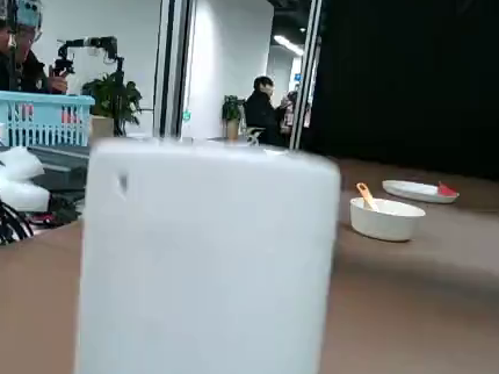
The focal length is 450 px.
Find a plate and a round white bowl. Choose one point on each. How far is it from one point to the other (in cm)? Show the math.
Plate: pixel (407, 189), depth ≈ 110.8 cm
Round white bowl: pixel (392, 224), depth ≈ 69.9 cm
Difference across the image ≈ 23.5 cm
Depth difference = 110.8 − 69.9 = 40.9 cm
Straight-line distance = √(difference across the image² + depth difference²) = √(23.5² + 40.9²) = 47.2 cm
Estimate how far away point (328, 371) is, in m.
0.350
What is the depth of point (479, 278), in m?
0.586
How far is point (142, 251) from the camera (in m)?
0.099
